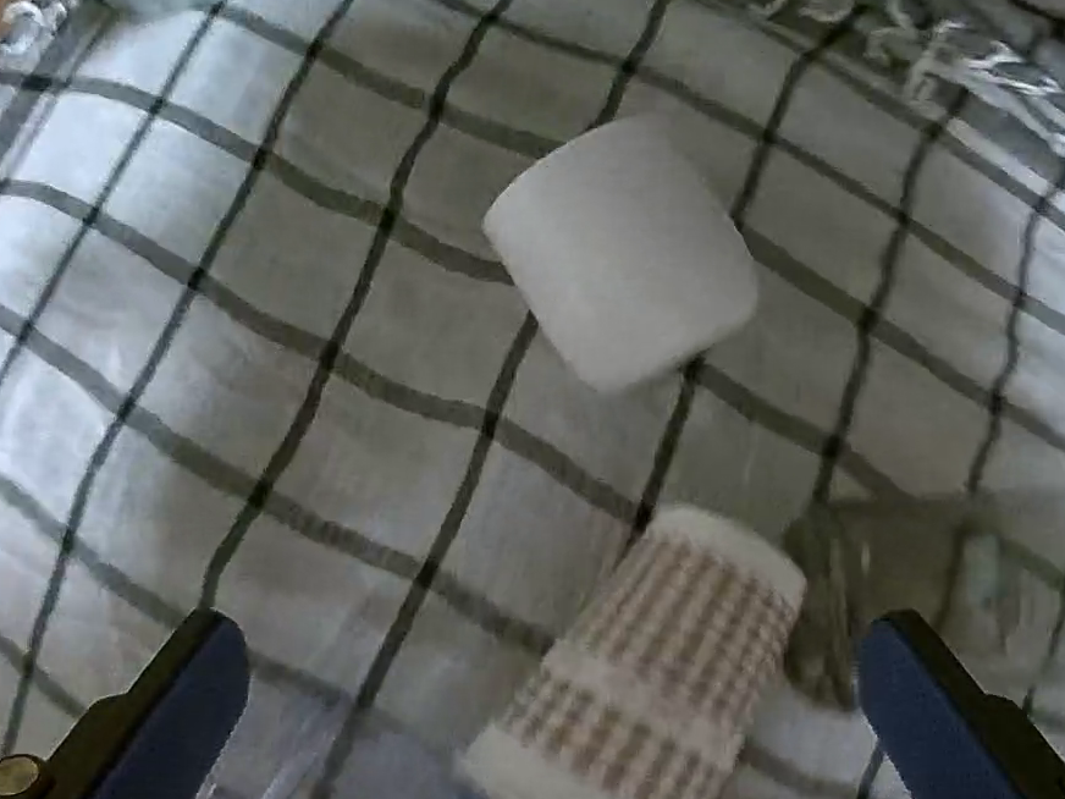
One statement says the checked cloth at (296, 296) is right of the image centre; another says it is left. Which should be rejected, the second or the first? The first
Taking the top-left corner as the origin, which would have the minimum y pixel coordinate, the plain white cup at (622, 247) or the patterned paper cup at (638, 699)? The plain white cup
